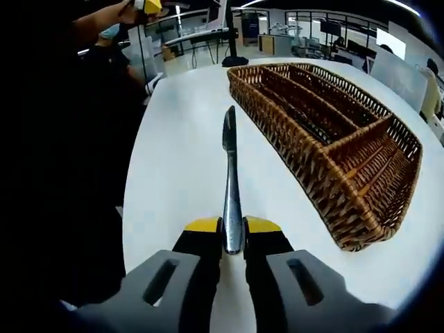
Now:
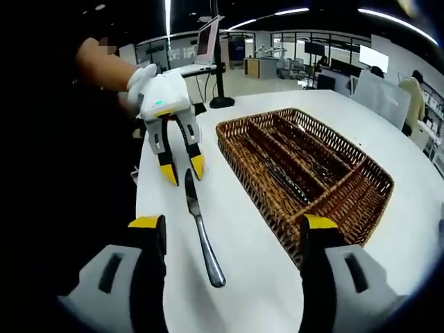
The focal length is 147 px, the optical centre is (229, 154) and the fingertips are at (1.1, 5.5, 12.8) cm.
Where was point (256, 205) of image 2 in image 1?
[274, 145]
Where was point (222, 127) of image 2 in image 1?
[234, 72]
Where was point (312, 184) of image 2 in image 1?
[340, 125]
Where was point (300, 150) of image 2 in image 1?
[321, 95]
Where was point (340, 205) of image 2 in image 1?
[370, 158]
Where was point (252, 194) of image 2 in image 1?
[269, 134]
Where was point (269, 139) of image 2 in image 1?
[287, 83]
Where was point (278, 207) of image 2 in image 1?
[306, 134]
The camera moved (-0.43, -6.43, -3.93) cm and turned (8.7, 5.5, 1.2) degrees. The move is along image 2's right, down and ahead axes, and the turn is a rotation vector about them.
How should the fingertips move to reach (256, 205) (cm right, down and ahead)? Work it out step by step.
Match in image 1: (274, 145)
Lens distortion: too large to triangulate
Depth by eye ≈ 21.7 cm
Right of the camera ≈ 4.2 cm
Down from the camera ≈ 7.8 cm
Offset = (right, down, depth) - fingertips = (4.2, 7.8, 21.7) - (1.1, 5.5, 12.8) = (3.1, 2.3, 8.9) cm
Is that point where the fingertips would close? no
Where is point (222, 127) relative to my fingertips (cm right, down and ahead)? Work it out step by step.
Match in image 1: (234, 72)
Lens distortion: too large to triangulate
Depth by eye ≈ 33.5 cm
Right of the camera = (x - centre x) · depth / focal length = (222 - 229) · 33.5 / 147 = -1.6 cm
Down from the camera = (y - centre y) · depth / focal length = (127 - 154) · 33.5 / 147 = -6.2 cm
Offset = (right, down, depth) - fingertips = (-1.6, -6.2, 33.5) - (1.1, 5.5, 12.8) = (-2.7, -11.7, 20.7) cm
Is that point where the fingertips would close? no
